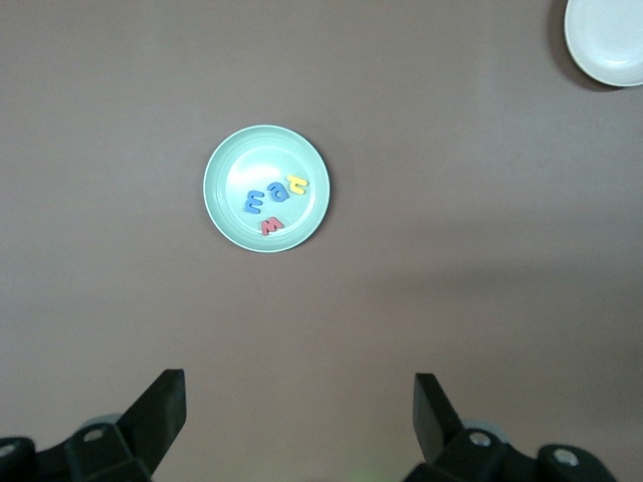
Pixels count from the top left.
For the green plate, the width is 19.8 centimeters.
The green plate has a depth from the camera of 63.3 centimeters.
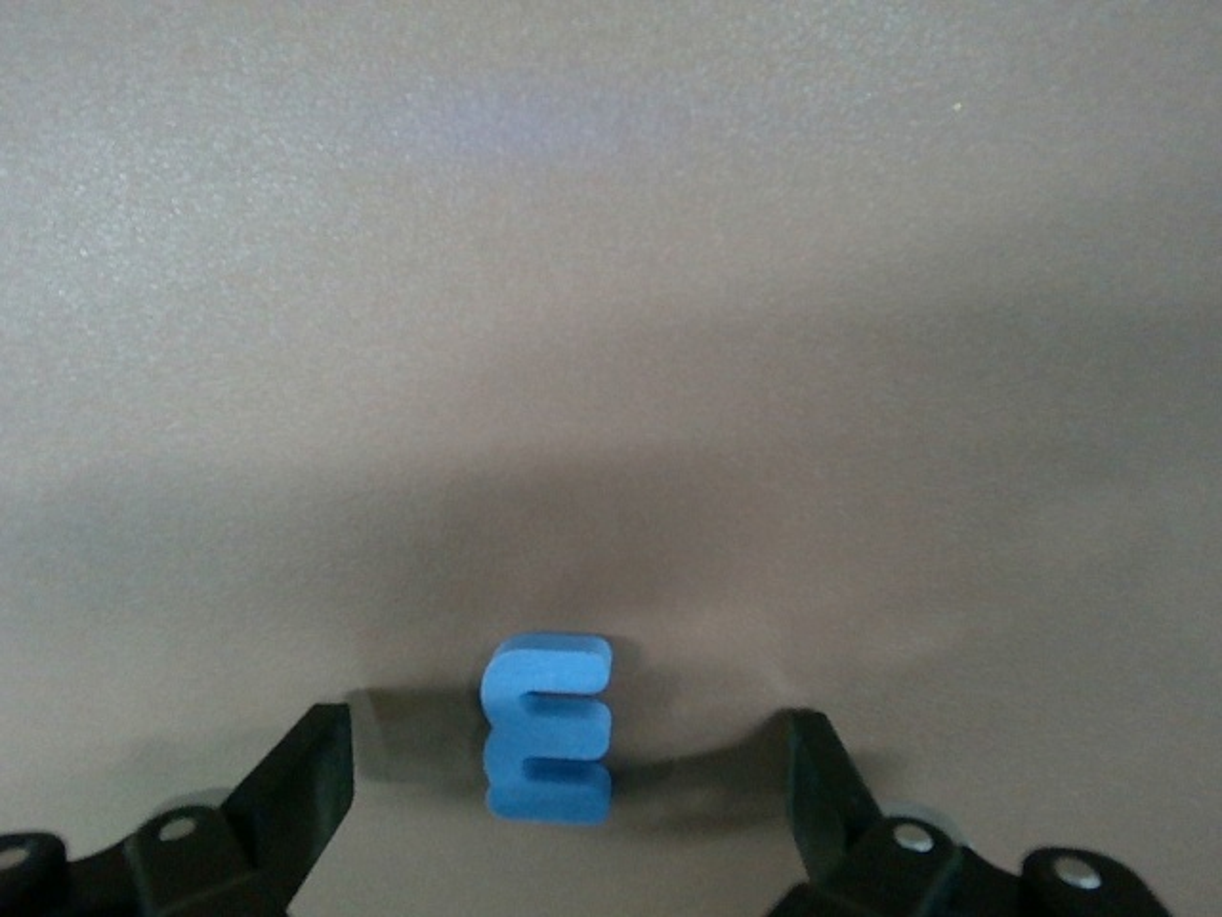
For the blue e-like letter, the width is 2.2 centimeters.
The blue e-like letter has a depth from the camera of 13.8 centimeters.
